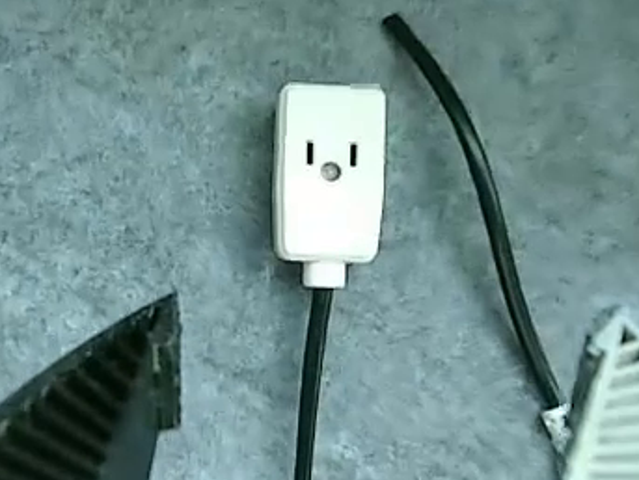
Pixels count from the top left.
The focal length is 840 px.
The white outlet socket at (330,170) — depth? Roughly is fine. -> 230 mm
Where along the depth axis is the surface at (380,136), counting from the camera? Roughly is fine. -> 231 mm
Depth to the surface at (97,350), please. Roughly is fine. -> 112 mm
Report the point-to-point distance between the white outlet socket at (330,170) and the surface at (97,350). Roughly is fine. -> 127 mm
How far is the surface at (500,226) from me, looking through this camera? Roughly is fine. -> 245 mm
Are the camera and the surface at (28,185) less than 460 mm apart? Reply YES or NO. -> YES
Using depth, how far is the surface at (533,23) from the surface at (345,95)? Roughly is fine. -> 70 mm
